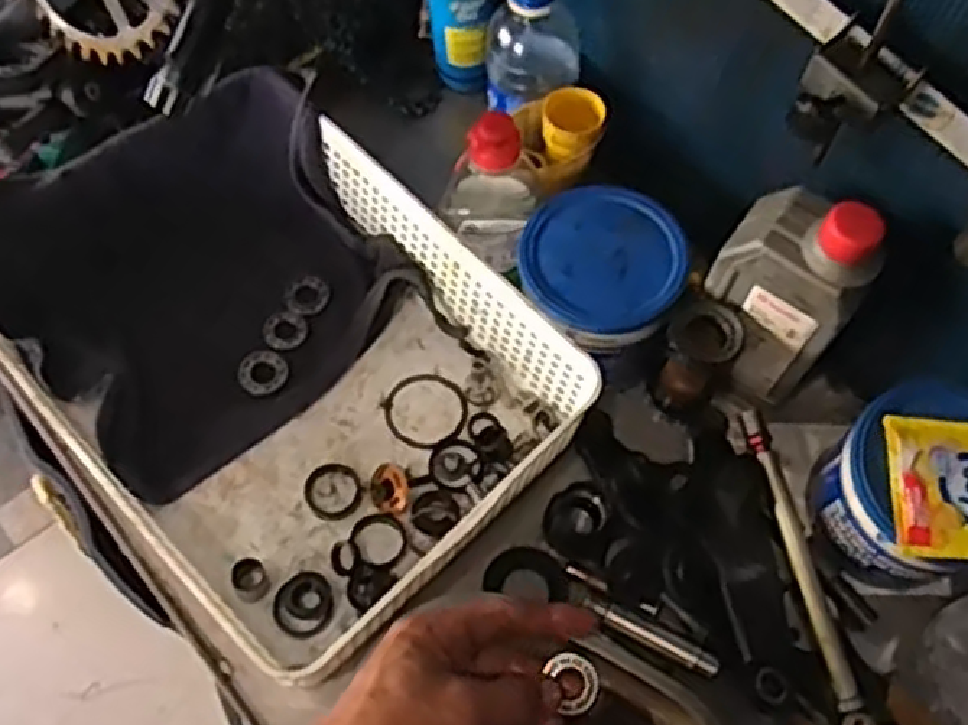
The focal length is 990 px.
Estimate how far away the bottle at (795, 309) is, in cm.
58.9
